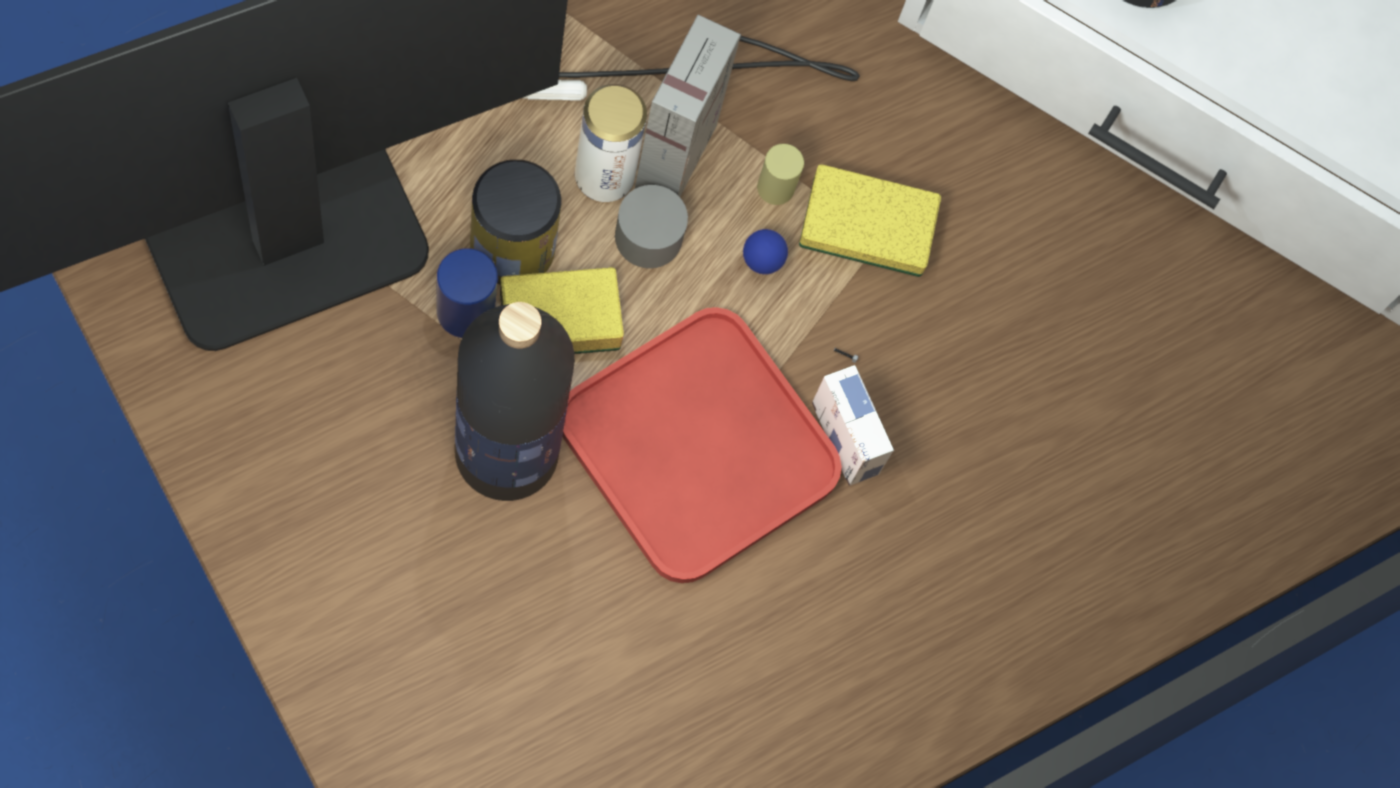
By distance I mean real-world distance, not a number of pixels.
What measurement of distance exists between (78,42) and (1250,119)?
4.614 ft

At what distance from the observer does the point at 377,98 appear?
190.4 cm

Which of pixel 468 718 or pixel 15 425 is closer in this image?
pixel 468 718

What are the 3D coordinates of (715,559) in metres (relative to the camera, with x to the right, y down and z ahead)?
(0.013, 0.138, 1.994)

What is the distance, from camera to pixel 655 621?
1.989 meters

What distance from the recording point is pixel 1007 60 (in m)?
2.124

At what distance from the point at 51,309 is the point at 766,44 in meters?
0.945

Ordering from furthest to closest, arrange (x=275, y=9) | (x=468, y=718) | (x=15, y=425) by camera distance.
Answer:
(x=15, y=425) → (x=468, y=718) → (x=275, y=9)

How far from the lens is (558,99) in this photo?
6.965 ft

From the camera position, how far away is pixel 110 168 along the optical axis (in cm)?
181.0

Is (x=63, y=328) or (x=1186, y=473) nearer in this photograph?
(x=1186, y=473)

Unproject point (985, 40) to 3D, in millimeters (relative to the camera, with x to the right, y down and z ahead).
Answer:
(252, -312, 2117)

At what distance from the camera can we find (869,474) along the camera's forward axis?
2035mm

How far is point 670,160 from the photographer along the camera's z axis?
6.651 ft

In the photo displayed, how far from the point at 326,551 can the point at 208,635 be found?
24.74 inches

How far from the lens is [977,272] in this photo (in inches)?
83.58

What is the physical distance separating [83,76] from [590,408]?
1.815ft
